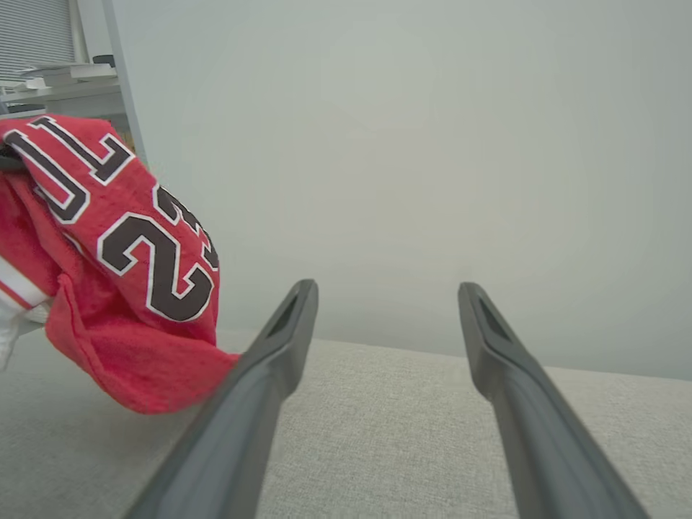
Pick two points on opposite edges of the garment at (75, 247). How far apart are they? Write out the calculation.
True size ≈ 15.6 cm
Edge pixels: (74, 117), (76, 364)
Size in pixels = √((76 - 74)² + (364 - 117)²) = 247 px
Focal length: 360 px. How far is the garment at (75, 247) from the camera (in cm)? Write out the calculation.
Depth = focal length · true size / size in pixels = 360 · 15.6 / 247 = 22.7 cm
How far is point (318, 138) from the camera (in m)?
0.59
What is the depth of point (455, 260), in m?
0.59
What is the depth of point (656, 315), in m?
0.52
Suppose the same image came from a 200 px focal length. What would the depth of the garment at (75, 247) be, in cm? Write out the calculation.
Depth = focal length · true size / size in pixels = 200 · 15.6 / 247 = 12.6 cm
